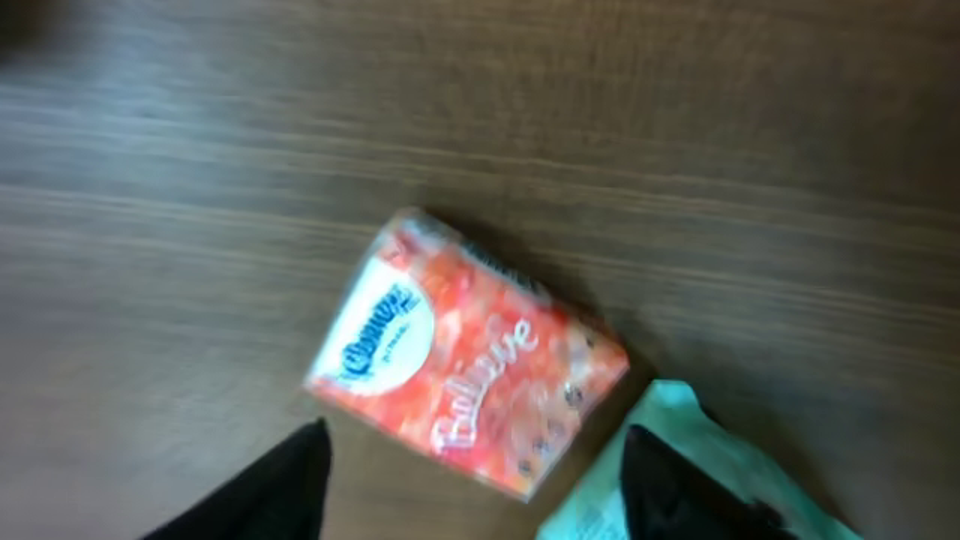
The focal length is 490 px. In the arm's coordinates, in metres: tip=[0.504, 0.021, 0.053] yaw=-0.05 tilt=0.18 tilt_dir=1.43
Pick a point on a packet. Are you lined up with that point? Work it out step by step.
Packet: at (458, 360)
Spot straight below the gripper: (473, 372)
Gap right in the image ≈ -0.004 m
Gap up in the image ≈ 0.004 m
Image right, in the arm's axes = (cos(yaw), sin(yaw)) = (cos(-0.05), sin(-0.05)) = (0.999, -0.050)
Image up, in the arm's axes = (-sin(yaw), cos(yaw)) = (0.050, 0.999)
Move = gap right · image right + gap up · image up = -0.004 · (0.999, -0.050) + 0.004 · (0.050, 0.999) = (-0.004, 0.004) m
New position = tip + move = (0.504, 0.021) + (-0.004, 0.004) = (0.500, 0.025) m
Distance to move = √((-0.004)² + 0.004²) = 0.006 m
Lined up (within 0.02 m)? 0.006 < 0.02, so yes
